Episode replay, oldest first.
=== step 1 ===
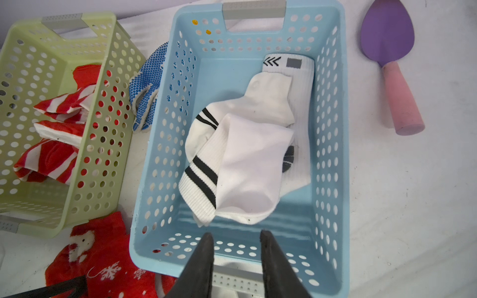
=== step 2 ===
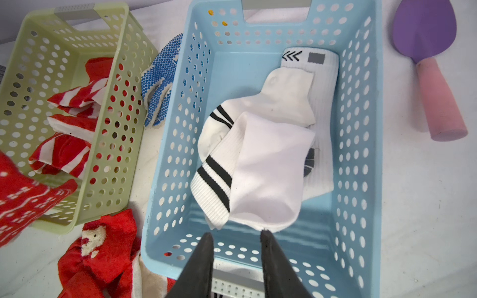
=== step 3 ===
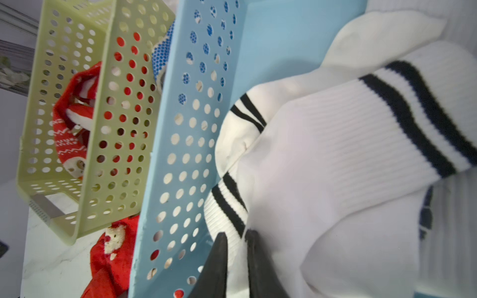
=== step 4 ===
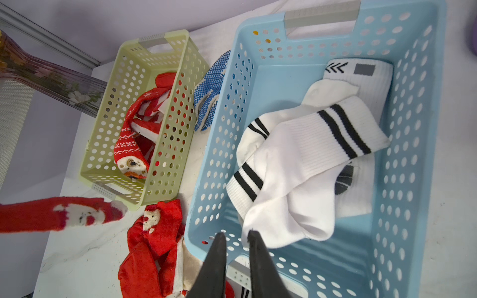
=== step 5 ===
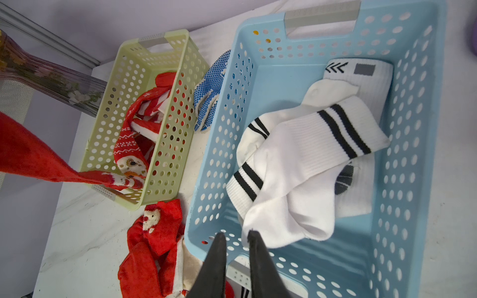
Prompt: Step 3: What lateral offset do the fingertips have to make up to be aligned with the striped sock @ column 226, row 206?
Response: It's 0.009 m to the left.

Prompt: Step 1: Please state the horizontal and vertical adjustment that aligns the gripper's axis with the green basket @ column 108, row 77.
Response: Shift 0.186 m to the left and 0.062 m up.

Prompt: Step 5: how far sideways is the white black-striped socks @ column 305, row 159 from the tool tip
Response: 0.080 m to the right.

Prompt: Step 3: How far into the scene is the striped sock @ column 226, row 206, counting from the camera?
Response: 0.146 m.

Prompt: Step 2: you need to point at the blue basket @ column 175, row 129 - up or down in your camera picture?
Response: It's up.

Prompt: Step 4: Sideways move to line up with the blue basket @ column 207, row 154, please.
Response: Estimate: 0.038 m to the left.

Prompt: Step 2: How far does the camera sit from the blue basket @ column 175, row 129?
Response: Estimated at 0.198 m.

